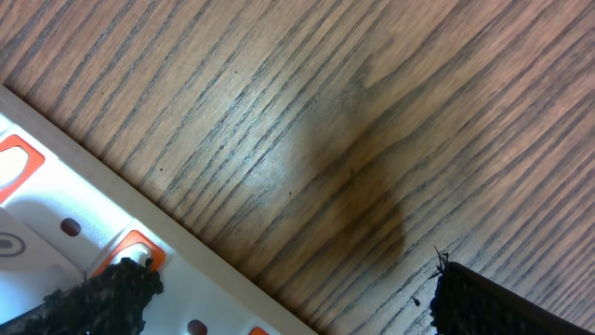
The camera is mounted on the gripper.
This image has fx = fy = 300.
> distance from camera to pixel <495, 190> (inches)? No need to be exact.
4 in
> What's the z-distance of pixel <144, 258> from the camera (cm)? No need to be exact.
10 cm
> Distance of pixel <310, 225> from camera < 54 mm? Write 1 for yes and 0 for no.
0
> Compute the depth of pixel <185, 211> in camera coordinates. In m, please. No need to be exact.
0.12 m
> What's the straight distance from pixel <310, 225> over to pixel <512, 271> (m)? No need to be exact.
0.08 m
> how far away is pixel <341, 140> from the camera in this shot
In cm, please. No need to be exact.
12 cm
